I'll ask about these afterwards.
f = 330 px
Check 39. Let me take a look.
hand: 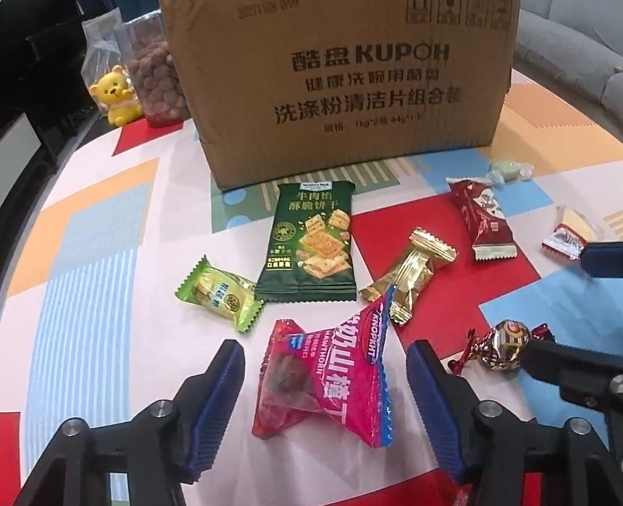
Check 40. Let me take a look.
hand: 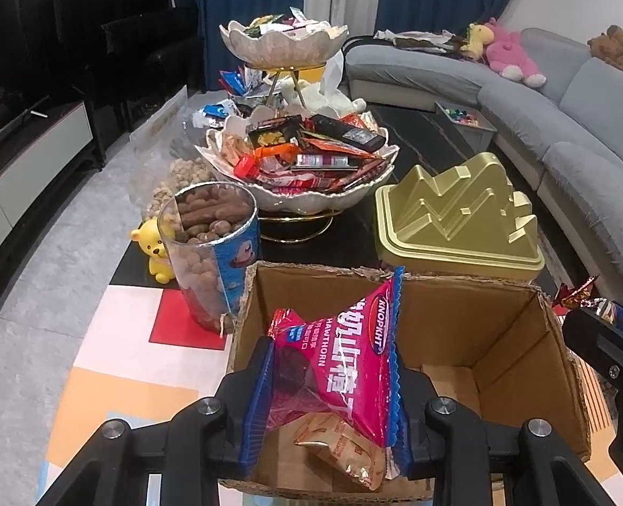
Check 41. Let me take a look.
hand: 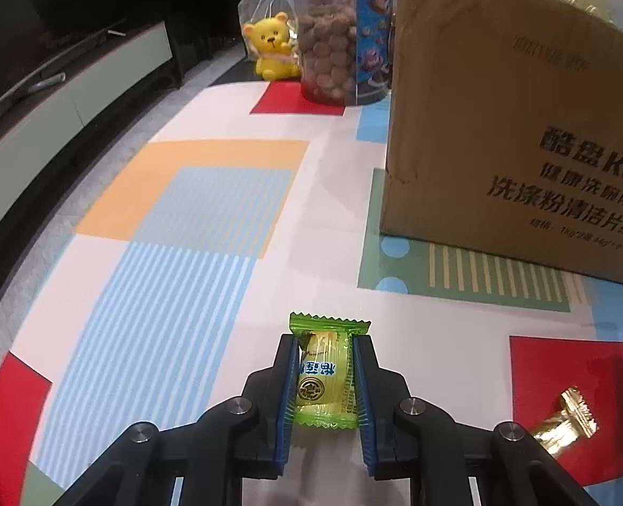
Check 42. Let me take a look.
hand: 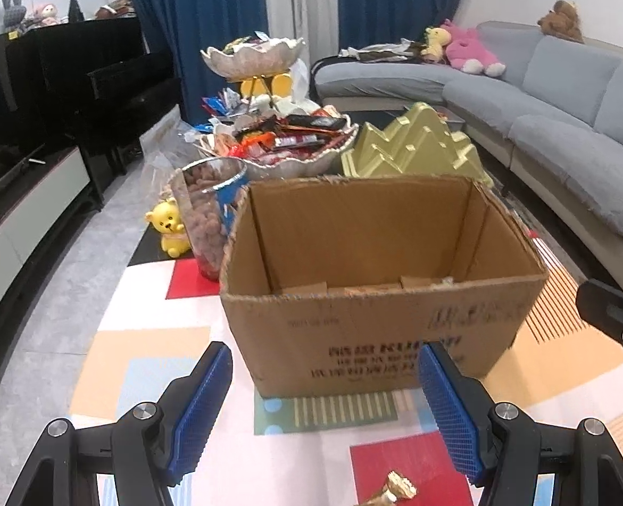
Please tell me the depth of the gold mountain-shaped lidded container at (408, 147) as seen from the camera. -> 38.6 centimetres
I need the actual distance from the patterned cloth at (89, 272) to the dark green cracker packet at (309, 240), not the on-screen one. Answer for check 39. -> 17.0 centimetres
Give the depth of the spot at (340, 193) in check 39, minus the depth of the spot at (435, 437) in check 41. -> 14.0 centimetres
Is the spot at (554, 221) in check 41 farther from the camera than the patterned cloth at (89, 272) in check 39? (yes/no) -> no
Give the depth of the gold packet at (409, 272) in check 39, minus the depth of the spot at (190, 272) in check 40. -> -12.8 centimetres
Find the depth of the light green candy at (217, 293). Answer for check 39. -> 16.1 centimetres
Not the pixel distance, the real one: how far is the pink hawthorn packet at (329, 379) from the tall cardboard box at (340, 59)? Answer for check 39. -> 17.1 centimetres
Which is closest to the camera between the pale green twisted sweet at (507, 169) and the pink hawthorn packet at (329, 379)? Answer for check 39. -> the pink hawthorn packet
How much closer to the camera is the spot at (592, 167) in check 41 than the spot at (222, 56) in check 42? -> 36.0 centimetres
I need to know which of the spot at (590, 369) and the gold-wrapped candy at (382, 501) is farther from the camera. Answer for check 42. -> the spot at (590, 369)
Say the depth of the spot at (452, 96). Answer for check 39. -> 19.9 centimetres
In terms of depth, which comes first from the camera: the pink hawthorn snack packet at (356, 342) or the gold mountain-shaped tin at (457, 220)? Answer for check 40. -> the pink hawthorn snack packet
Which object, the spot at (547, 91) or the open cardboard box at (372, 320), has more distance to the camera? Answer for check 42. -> the spot at (547, 91)
